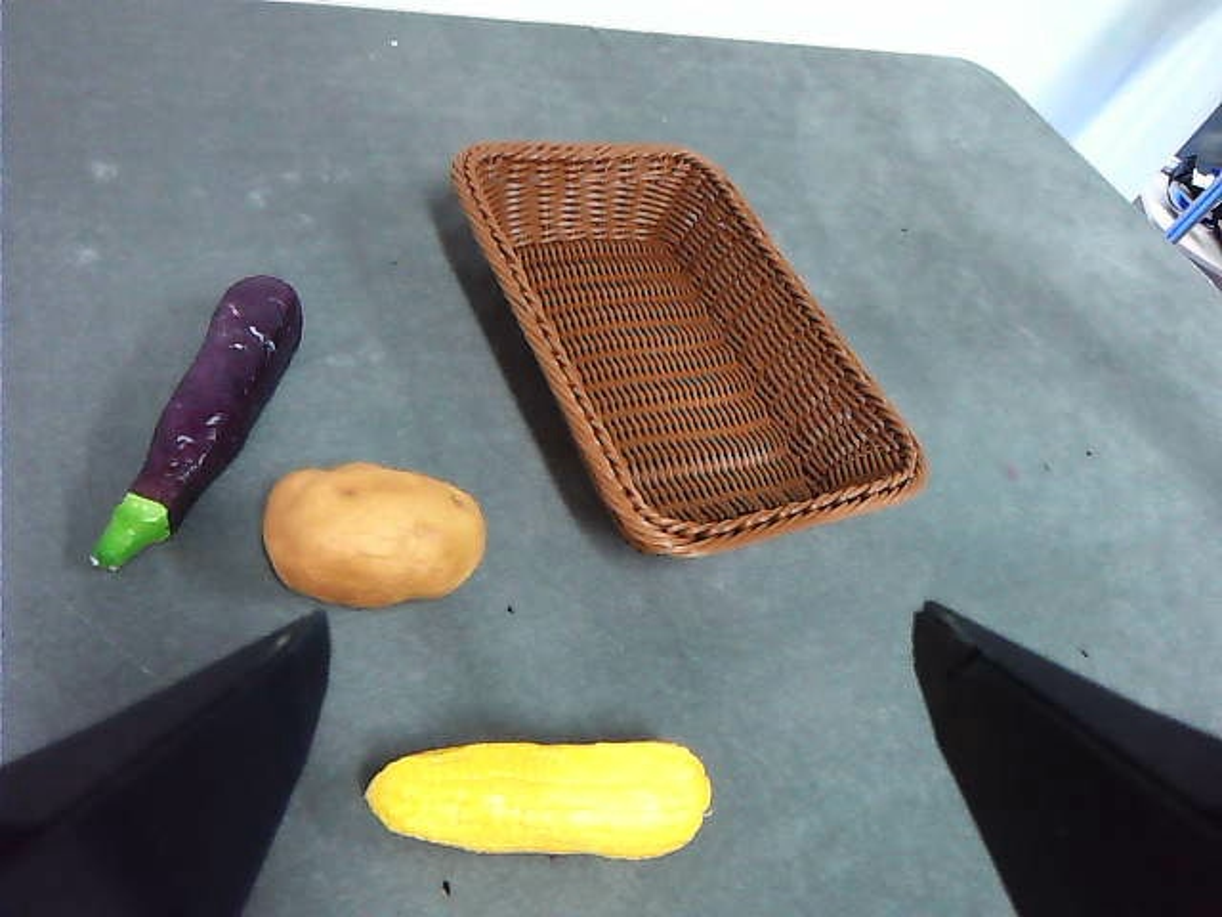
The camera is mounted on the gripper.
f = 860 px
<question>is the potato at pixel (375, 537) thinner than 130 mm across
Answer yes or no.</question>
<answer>Yes.</answer>
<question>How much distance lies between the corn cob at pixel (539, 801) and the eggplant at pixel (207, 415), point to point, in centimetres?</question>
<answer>22.0</answer>
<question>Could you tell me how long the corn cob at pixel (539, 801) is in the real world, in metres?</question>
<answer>0.136</answer>
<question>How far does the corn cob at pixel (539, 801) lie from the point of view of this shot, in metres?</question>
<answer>0.325</answer>
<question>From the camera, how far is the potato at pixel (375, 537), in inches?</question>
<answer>14.0</answer>
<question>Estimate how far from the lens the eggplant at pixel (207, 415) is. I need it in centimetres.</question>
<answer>38.4</answer>
